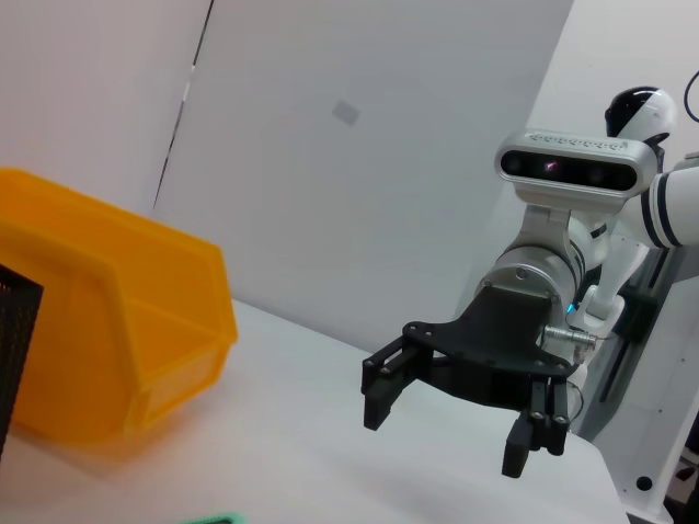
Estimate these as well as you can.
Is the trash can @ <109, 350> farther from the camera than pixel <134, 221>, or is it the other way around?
Pixel <134, 221> is deeper.
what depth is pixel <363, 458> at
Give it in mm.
Pixel <363, 458> sits about 510 millimetres away.
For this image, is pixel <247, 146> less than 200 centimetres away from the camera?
yes
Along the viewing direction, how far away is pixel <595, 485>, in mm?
The camera is 621 millimetres from pixel <595, 485>.
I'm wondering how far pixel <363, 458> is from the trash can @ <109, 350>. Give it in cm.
About 22.5 centimetres apart.
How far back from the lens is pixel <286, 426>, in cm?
Estimated at 51.9 centimetres.
